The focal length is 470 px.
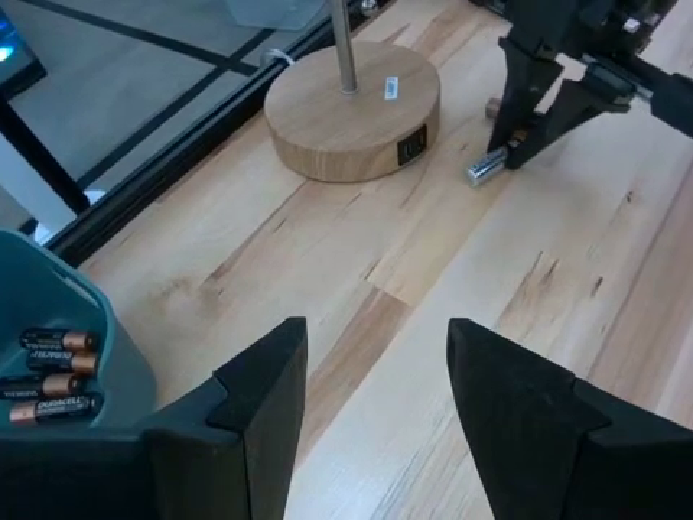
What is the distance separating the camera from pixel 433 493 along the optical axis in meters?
0.225

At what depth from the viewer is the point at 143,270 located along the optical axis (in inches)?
12.98

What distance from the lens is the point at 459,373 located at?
0.317 ft

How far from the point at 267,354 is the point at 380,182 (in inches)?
10.95

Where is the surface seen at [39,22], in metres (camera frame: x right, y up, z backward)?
(-1.729, 1.338, -2.570)

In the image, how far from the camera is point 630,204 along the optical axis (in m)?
0.311

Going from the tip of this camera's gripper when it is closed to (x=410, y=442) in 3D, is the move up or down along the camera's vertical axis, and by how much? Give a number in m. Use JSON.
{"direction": "down", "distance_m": 0.074}

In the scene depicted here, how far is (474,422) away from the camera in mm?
91

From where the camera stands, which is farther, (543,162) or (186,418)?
(543,162)

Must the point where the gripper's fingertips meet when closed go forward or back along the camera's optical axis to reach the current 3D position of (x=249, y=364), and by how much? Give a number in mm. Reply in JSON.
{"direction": "back", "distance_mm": 29}

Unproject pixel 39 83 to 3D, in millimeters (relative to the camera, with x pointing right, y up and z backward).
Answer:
(-1475, 850, -2191)

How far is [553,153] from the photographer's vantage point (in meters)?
0.345

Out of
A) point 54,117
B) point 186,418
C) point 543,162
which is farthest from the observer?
point 54,117

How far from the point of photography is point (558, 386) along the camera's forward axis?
72mm

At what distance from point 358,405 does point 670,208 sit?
9.30 inches

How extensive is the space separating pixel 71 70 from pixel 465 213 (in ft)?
8.269

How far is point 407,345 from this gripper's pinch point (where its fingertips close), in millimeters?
167

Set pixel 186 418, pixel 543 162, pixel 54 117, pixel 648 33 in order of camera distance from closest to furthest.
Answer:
pixel 186 418 → pixel 648 33 → pixel 543 162 → pixel 54 117

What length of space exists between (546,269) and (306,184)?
0.590ft

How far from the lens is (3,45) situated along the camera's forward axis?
211.4cm

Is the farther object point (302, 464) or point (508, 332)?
point (508, 332)

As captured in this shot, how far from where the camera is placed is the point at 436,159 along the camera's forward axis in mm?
357

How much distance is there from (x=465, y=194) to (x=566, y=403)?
0.281 metres

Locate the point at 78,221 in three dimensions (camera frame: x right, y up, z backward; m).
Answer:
(-0.200, 0.029, -0.342)

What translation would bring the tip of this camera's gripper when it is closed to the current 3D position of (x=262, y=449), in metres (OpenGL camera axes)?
(-0.020, -0.008, 0.041)

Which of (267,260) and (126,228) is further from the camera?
(126,228)

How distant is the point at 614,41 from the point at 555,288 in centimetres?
14.1
